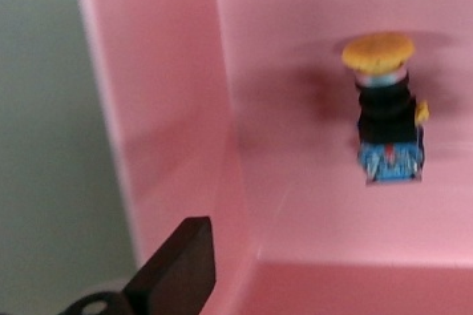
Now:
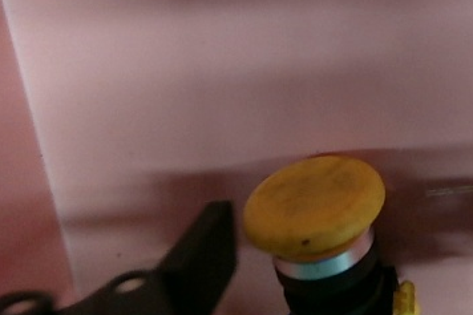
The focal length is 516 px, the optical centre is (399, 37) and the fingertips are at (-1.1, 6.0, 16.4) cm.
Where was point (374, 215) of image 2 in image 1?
[410, 54]
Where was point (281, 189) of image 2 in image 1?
[361, 43]
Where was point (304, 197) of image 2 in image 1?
[373, 49]
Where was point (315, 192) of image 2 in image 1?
[380, 42]
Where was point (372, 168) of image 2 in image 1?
[408, 36]
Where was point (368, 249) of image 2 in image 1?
[404, 76]
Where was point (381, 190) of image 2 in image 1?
[412, 49]
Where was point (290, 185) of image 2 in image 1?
[366, 41]
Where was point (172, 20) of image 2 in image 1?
out of view
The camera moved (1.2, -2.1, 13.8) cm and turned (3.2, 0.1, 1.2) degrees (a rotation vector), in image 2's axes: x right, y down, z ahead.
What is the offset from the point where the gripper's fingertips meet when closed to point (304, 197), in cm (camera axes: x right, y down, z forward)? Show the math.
Same point in image 1: (373, 49)
Lens distortion: small
Corrected for the turn = (373, 49) rotated by (-3.2, -0.1, -1.2) degrees = (373, 78)
Disparity in y = 78 - 197 = -119 px
Pixels from centre = 78 - 37 = 41 px
Depth = (focal length · move down - pixels from centre · move ahead) / disparity = (516 · (-2.1) - 41 · 13.8) / (-119) = (-1083.6 - 565.8) / (-119) = -1649.4 / (-119) = 13.9 cm
Right of the camera = (x - centre x) · depth / focal length = (304 - 399) · 13.9 / 516 = -2.6 cm
Down from the camera = (y - centre y) · depth / focal length = (197 - 37) · 13.9 / 516 = 4.3 cm
Offset = (right, down, depth) - fingertips = (-2.6, 4.3, 13.9) - (-1.1, 6.0, 16.4) = (-1.5, -1.7, -2.5) cm
Would the fingertips close on that exact spot? no
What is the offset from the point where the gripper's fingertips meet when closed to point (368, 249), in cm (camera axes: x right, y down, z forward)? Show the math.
Same point in image 1: (404, 76)
Lens distortion: small
Corrected for the turn = (404, 76) rotated by (-3.2, -0.1, -1.2) degrees = (404, 105)
Disparity in y = 105 - 249 = -144 px
Pixels from centre = 105 - 37 = 68 px
Depth = (focal length · move down - pixels from centre · move ahead) / disparity = (516 · (-2.1) - 68 · 13.8) / (-144) = (-1083.6 - 938.4) / (-144) = -2022 / (-144) = 14.0 cm
Right of the camera = (x - centre x) · depth / focal length = (368 - 399) · 14.0 / 516 = -0.8 cm
Down from the camera = (y - centre y) · depth / focal length = (249 - 37) · 14.0 / 516 = 5.8 cm
Offset = (right, down, depth) - fingertips = (-0.8, 5.8, 14.0) - (-1.1, 6.0, 16.4) = (0.3, -0.2, -2.4) cm
Would the fingertips close on that exact spot? yes
